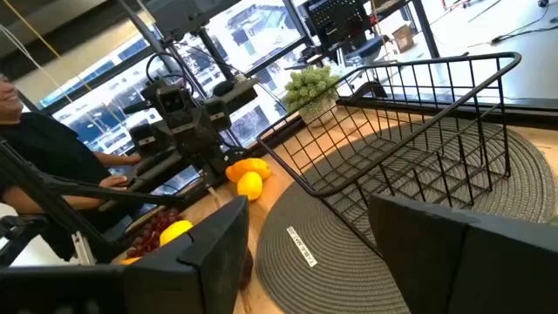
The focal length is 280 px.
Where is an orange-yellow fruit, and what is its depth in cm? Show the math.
Location: (250, 183)
Opposite edges: (249, 172), (249, 200)
Span in pixels = 200 - 172 = 28 px
Real span: about 5.8 cm
Depth = focal length * real span / span in pixels = 280 * 5.8 / 28 = 58.0 cm
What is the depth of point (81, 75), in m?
3.122
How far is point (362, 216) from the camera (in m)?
0.367
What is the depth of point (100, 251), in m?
0.703
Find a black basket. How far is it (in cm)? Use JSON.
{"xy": [404, 142], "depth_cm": 24.0}
